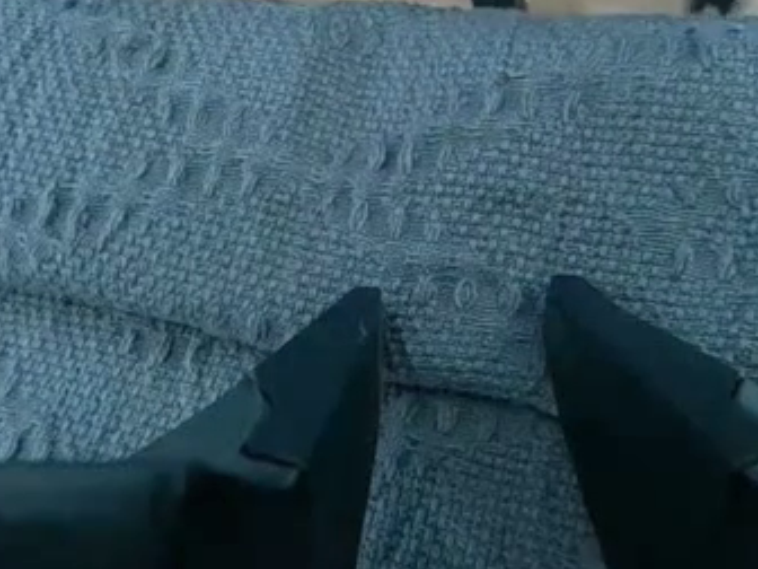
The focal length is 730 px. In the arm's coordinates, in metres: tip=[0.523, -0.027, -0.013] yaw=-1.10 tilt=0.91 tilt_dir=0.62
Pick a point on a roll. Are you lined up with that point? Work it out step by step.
Roll: pixel (456, 294)
Going straight down, the gripper lands at: (475, 326)
Offset right in the picture ≈ -0.001 m
Offset up in the picture ≈ 0.002 m
Picture right, in the arm's axes = (cos(yaw), sin(yaw)) = (cos(-1.10), sin(-1.10)) = (0.454, -0.891)
Picture up, in the arm's axes = (-sin(yaw), cos(yaw)) = (0.891, 0.454)
Move = offset right × picture right + offset up × picture up = -0.001 × (0.454, -0.891) + 0.002 × (0.891, 0.454) = (0.001, 0.002) m
New position = tip + move = (0.523, -0.027) + (0.001, 0.002) = (0.524, -0.025) m
Length of the move = √(0.001² + 0.002²) = 0.002 m
Lined up (within 0.02 m)? 0.002 < 0.02, so yes
